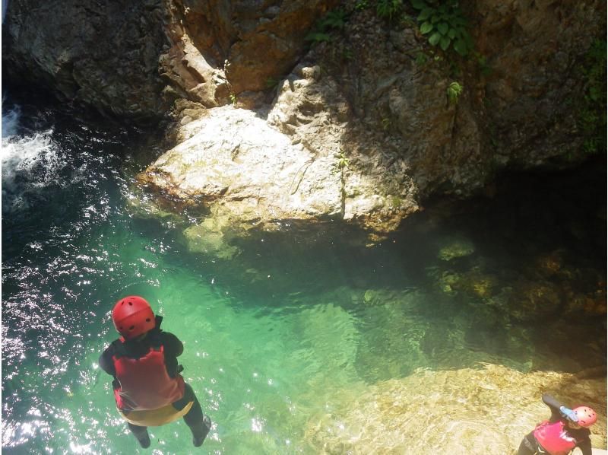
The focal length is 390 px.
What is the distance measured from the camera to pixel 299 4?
5617 millimetres

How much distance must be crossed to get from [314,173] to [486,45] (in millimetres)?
3037

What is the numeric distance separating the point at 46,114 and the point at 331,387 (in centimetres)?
751

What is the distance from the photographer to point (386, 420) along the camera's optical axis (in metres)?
4.12

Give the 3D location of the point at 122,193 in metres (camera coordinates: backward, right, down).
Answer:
(-6.29, -2.90, -0.54)

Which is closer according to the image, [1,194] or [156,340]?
[156,340]

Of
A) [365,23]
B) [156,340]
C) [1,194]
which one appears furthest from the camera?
[1,194]

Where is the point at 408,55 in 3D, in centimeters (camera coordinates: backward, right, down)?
(-532, 141, -233)

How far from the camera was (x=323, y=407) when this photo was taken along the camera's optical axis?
4375 mm

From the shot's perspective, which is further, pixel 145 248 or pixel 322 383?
pixel 145 248

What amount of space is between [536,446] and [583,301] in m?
2.39

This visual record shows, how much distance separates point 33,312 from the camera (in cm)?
496

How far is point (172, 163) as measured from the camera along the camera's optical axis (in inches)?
241

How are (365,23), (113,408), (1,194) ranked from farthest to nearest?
(1,194)
(365,23)
(113,408)

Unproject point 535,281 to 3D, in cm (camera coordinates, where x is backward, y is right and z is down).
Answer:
(-517, 304, 70)

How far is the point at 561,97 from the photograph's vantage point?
5.77 metres

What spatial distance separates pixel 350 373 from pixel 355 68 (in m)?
4.14

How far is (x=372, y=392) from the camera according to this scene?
14.6 ft

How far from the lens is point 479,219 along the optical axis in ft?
18.8

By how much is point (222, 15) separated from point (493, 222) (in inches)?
203

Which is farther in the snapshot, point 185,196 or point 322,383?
point 185,196

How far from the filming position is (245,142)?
238 inches

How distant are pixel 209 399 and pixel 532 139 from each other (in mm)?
5782
